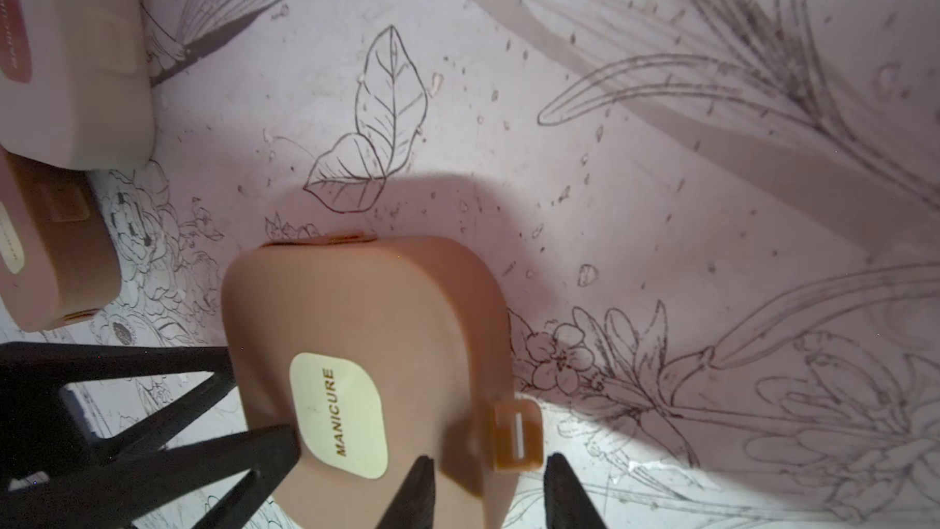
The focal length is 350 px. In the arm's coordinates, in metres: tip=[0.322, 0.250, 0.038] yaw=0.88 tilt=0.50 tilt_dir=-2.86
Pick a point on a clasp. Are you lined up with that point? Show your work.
Clasp: at (516, 433)
Going straight down, the gripper lands at: (491, 475)
Offset right in the image ≈ 0.006 m
Offset up in the image ≈ 0.010 m
Image right, in the arm's axes = (cos(yaw), sin(yaw)) = (cos(0.88), sin(0.88)) = (0.637, 0.771)
Image up, in the arm's axes = (-sin(yaw), cos(yaw)) = (-0.771, 0.637)
Move = offset right · image right + offset up · image up = 0.006 · (0.637, 0.771) + 0.010 · (-0.771, 0.637) = (-0.004, 0.011) m
Target = tip + move = (0.322, 0.250) + (-0.004, 0.011) = (0.318, 0.261) m
Length of the move = √((-0.004)² + 0.011²) = 0.012 m
Lined up (within 0.02 m)? 0.012 < 0.02, so yes
